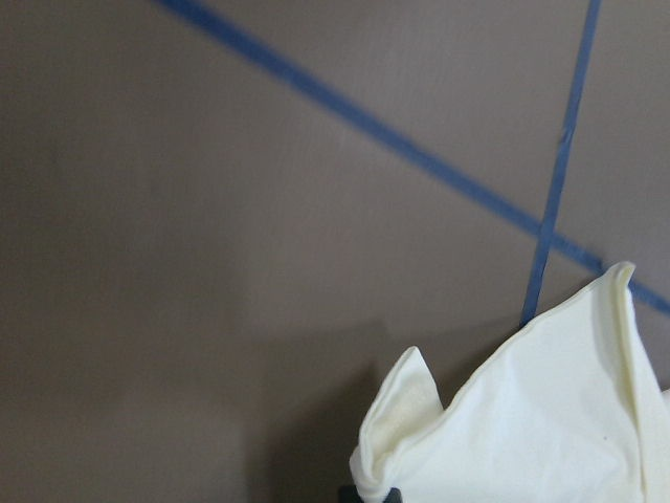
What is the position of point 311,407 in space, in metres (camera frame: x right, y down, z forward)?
(-0.010, 0.066, 0.211)

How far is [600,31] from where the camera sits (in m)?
0.33

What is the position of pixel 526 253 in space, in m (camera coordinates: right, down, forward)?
(0.109, -0.001, 0.279)

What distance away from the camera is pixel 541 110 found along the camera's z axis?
297 mm

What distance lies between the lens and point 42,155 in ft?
0.57

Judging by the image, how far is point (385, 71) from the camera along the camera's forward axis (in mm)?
247

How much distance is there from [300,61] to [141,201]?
98 mm

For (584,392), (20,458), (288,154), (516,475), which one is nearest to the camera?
(20,458)

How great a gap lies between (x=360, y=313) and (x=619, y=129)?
0.783 ft

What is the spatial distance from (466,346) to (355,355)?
0.07m

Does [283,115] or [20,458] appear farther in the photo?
[283,115]

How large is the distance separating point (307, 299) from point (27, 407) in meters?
0.11

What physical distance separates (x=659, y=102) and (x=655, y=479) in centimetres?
26.2

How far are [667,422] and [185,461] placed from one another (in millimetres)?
301

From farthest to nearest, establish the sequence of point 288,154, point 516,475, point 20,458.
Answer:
point 516,475, point 288,154, point 20,458

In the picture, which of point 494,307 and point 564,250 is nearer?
point 494,307

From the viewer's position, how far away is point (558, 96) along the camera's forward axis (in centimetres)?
30.6

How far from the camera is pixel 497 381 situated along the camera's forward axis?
0.25m

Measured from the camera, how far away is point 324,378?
0.704ft

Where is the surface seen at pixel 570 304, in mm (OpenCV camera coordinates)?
(138, 29, 287)

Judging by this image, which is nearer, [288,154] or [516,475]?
[288,154]

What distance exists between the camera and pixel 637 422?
29.7 centimetres

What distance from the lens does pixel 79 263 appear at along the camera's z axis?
17.6 cm
